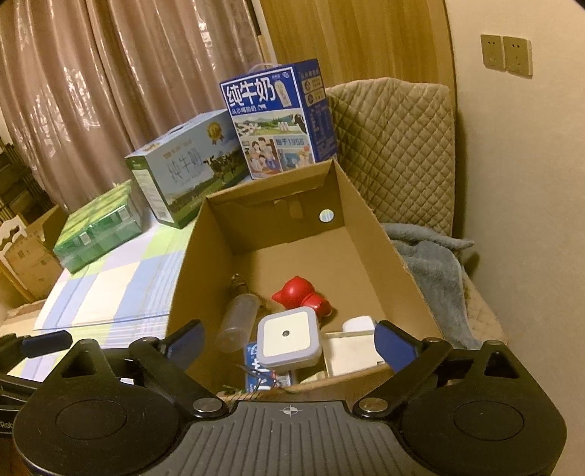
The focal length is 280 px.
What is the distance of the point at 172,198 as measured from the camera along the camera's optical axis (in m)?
0.60

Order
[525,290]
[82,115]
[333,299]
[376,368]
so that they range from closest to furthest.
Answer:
[376,368]
[333,299]
[525,290]
[82,115]

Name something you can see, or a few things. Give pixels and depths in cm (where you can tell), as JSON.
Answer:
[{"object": "cardboard box", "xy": [370, 236]}, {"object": "square white night light", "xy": [288, 336], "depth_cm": 27.9}]

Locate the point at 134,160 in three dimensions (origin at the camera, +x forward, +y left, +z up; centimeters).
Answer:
(55.7, 35.8, 18.2)

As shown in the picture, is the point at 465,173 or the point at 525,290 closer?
the point at 525,290

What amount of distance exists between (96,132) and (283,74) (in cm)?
148.1

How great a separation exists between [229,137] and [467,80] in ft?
2.23

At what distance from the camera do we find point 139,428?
42 mm

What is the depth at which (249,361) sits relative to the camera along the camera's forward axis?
29.0 centimetres

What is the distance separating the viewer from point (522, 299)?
0.56 meters

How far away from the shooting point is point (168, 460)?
0.117ft

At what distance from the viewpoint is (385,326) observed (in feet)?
0.37

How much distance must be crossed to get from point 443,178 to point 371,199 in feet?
0.74

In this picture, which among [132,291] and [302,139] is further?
[302,139]

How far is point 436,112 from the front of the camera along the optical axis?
0.62 metres

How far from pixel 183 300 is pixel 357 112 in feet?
1.95

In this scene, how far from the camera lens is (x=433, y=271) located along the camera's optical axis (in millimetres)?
638

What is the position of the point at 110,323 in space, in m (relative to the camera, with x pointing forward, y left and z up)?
(0.439, 0.347, -0.156)
